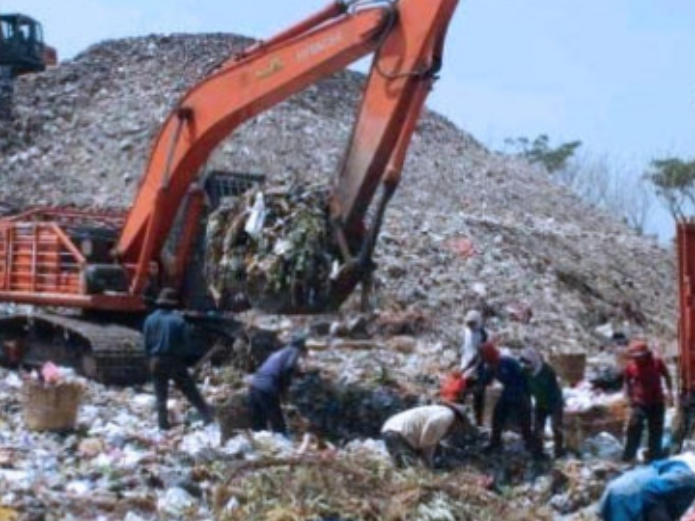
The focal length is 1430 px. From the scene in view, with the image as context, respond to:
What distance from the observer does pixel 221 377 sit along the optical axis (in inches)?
515

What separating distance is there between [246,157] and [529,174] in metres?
9.40

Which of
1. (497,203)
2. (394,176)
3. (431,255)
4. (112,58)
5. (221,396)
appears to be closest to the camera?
(394,176)

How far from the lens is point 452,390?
11365 millimetres

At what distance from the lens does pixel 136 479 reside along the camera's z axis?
9.05 metres

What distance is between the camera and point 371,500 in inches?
322

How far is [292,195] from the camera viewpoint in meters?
11.5

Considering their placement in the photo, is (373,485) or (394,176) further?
(394,176)

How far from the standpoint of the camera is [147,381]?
42.7 ft

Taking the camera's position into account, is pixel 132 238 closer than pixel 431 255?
Yes

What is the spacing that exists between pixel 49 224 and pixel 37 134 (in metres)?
17.3

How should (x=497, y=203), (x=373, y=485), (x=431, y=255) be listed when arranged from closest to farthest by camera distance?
(x=373, y=485) → (x=431, y=255) → (x=497, y=203)

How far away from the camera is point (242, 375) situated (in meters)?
13.1

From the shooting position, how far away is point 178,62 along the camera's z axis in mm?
34816

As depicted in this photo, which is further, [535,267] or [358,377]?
[535,267]

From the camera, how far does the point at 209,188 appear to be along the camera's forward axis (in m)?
13.5

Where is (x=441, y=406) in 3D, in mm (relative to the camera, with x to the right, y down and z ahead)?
(663, 1032, 10176)

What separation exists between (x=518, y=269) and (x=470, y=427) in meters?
11.0

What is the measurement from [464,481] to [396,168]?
2.48 metres

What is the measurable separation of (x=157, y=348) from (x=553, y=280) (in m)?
11.7

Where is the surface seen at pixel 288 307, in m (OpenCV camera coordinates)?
(-0.46, 0.37, 11.19)

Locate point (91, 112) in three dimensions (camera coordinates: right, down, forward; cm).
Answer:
(-564, -326, 3154)

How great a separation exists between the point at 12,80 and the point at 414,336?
18753 millimetres
